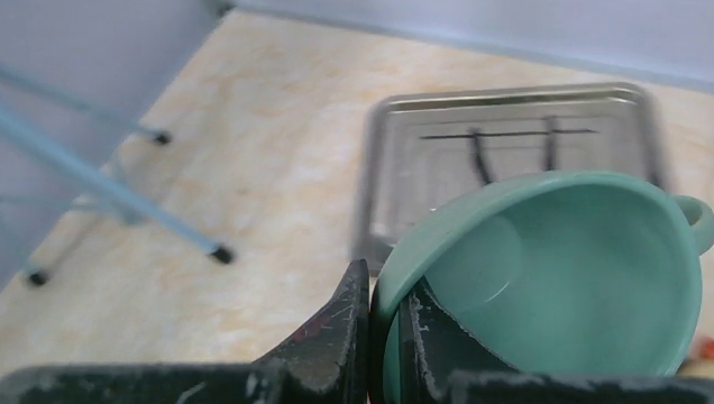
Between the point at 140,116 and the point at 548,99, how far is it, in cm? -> roughly 61.1 cm
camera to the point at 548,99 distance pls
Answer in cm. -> roughly 59.4 cm
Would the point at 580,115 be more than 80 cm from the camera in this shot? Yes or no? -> no
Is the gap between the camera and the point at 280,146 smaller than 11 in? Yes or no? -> no
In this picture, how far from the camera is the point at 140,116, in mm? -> roughly 791 mm
